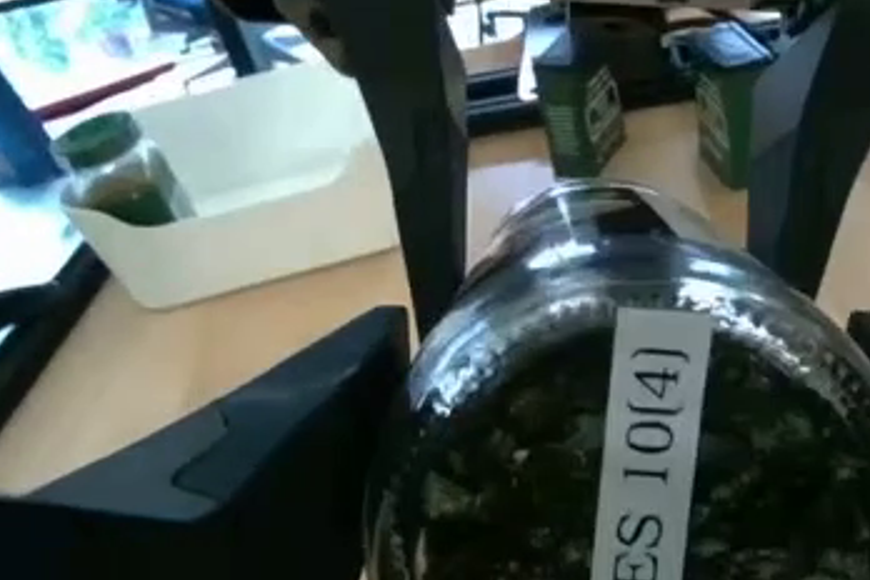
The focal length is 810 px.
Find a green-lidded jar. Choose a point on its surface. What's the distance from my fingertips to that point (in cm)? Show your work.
Where the fingertips would meet: at (632, 347), depth ~ 11.0 cm
Green-lidded jar: at (126, 186), depth ~ 44.3 cm
Forward = object depth - fingertip depth = 44.3 - 11.0 = 33.3 cm
Right of the fingertips ~ -24.7 cm
Down from the fingertips ~ -3.0 cm
Straight-line distance = sqrt(forward**2 + right**2 + down**2) = sqrt(33.3**2 + (-24.7)**2 + (-3.0)**2) = 41.6 cm
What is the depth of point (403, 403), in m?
0.08
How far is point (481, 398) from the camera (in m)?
0.07
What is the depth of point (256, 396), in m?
0.08
